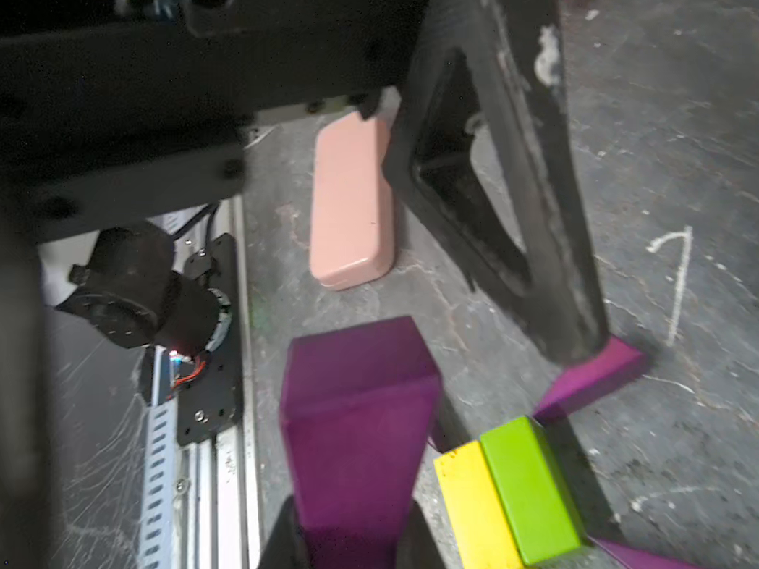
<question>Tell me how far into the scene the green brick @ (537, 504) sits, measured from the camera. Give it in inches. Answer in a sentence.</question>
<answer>Seen from the camera, the green brick @ (537, 504) lies at a depth of 9.5 inches.</answer>
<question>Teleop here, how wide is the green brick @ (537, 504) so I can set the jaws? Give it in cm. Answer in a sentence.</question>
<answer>The green brick @ (537, 504) has a width of 3.2 centimetres.</answer>
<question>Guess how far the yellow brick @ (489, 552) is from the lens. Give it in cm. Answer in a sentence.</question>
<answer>The yellow brick @ (489, 552) is at a depth of 24.2 centimetres.</answer>
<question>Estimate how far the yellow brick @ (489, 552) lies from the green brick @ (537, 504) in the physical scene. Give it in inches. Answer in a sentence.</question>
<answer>The 3D distance between the green brick @ (537, 504) and the yellow brick @ (489, 552) comes to 1.3 inches.</answer>
